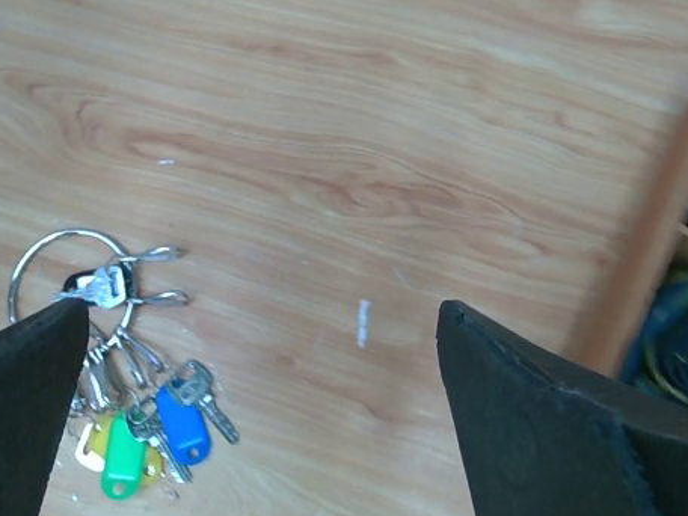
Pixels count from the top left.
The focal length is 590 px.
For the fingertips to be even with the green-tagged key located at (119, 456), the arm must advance 3.8 cm.
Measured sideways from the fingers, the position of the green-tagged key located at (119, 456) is 8.7 cm left.
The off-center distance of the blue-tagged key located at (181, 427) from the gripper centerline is 5.3 cm left.
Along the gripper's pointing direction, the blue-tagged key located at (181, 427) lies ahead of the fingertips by 5.2 cm.
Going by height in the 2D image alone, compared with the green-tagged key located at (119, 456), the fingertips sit higher.
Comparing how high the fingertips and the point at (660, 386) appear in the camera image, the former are higher.
